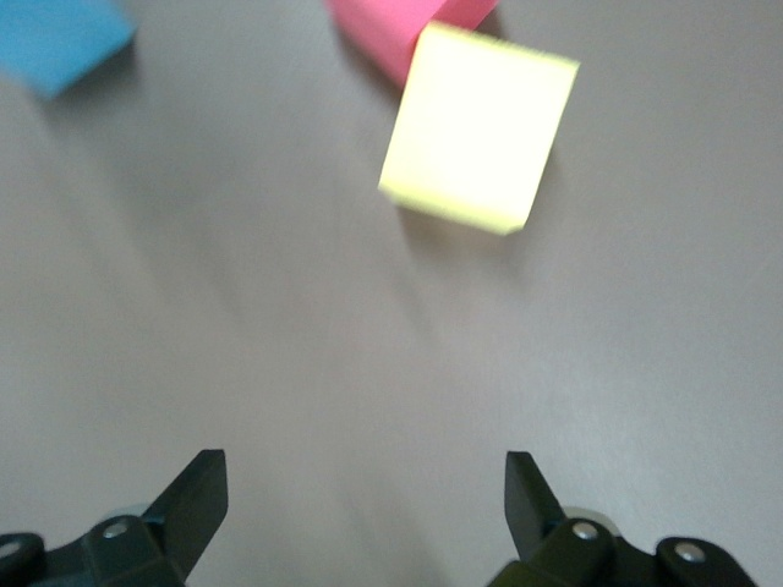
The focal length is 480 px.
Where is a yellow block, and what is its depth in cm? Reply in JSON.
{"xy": [480, 129], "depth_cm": 18.3}
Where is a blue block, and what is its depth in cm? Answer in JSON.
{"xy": [55, 42], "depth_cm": 23.0}
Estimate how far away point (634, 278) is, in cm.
23.9
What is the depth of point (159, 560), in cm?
8.7
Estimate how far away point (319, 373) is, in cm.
25.9
